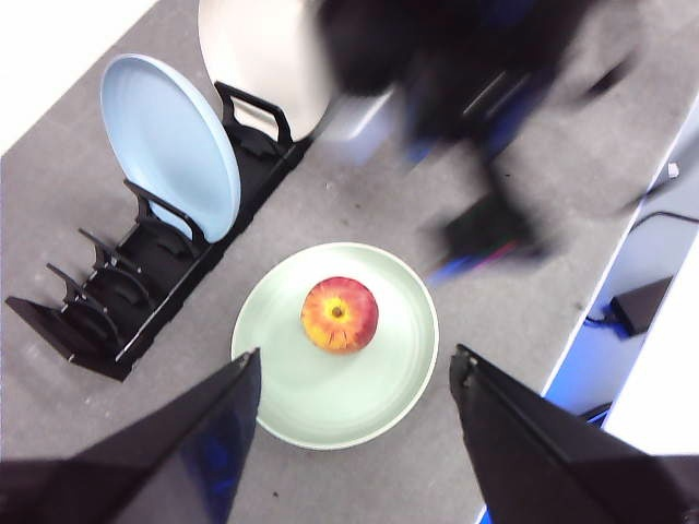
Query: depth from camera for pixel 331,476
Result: 0.437 m.
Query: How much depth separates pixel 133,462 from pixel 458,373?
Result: 0.047 m.
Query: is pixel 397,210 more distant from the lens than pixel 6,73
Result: Nope.
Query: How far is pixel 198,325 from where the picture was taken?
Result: 0.530 m.
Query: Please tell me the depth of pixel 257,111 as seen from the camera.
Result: 0.591 m.
